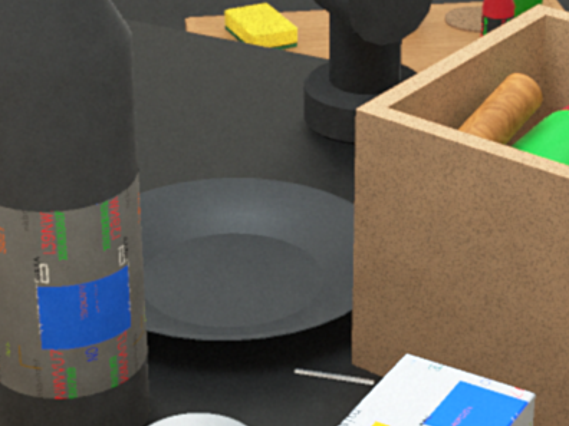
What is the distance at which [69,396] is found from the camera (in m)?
0.93

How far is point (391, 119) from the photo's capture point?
3.060 ft

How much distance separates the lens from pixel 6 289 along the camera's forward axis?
0.90 metres

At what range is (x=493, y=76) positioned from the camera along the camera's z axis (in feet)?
3.40

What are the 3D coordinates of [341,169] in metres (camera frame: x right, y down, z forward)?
(0.042, -0.032, 1.250)

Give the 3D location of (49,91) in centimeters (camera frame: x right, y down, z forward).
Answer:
(-11.6, -6.0, 84.1)

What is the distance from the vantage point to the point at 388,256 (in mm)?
973

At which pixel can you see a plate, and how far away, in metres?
(244, 258), 1.129 metres

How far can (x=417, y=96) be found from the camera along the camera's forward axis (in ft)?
3.18

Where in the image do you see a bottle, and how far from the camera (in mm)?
(55, 190), 867 mm

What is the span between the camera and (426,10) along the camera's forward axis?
49.39 inches

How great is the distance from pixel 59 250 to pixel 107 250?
0.03 meters

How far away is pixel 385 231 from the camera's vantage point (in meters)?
0.97
